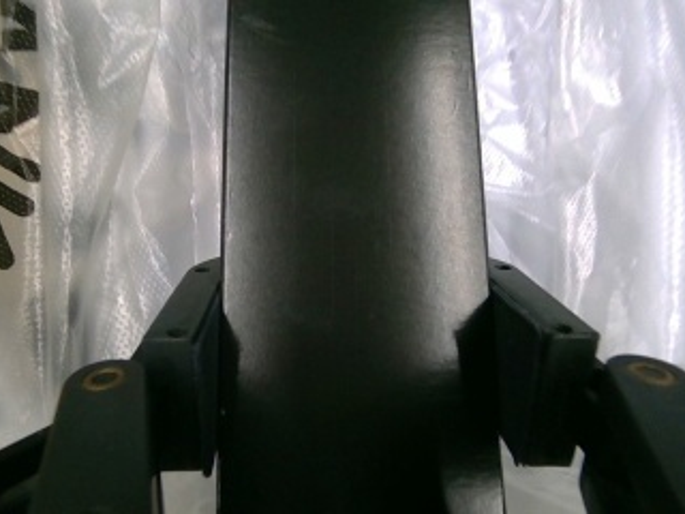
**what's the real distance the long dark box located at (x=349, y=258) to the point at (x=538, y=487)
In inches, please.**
It's about 4.5 in.

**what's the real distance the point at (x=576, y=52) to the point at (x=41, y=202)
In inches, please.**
It's about 6.6 in.

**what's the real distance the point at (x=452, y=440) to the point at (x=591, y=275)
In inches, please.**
It's about 4.1 in.

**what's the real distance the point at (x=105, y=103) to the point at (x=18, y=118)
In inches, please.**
It's about 0.9 in.

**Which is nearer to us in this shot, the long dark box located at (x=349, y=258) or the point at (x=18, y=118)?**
Pretty sure it's the long dark box located at (x=349, y=258).

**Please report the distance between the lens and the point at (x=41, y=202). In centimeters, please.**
I'd say 11.7 cm.

